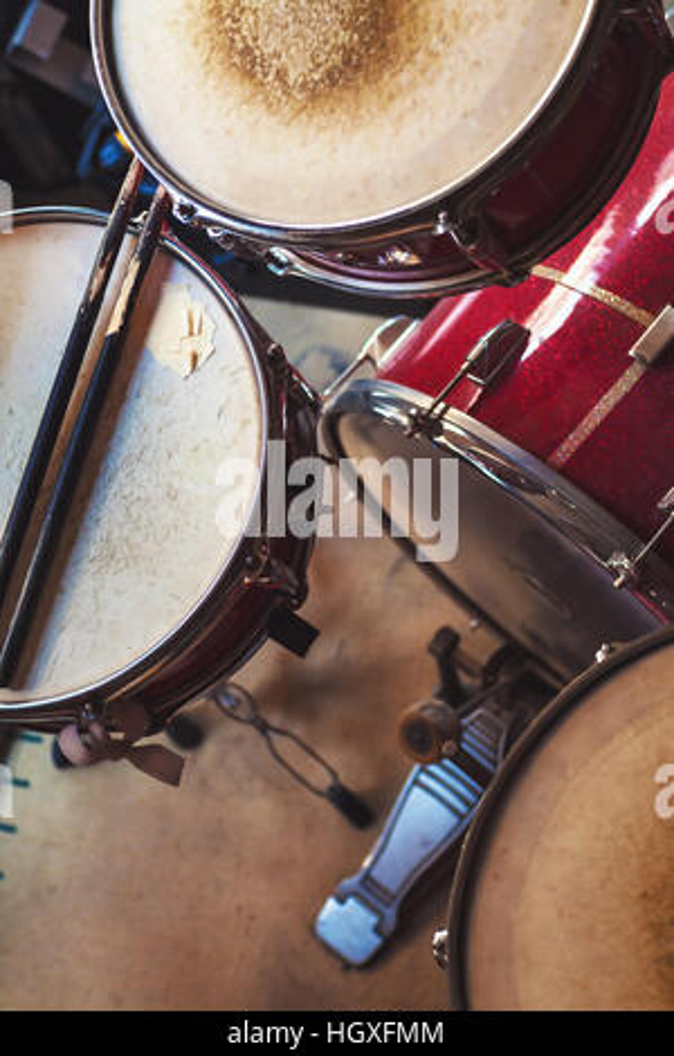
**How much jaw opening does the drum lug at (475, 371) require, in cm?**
roughly 2.6 cm

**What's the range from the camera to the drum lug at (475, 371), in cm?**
It's about 104.7 cm away.

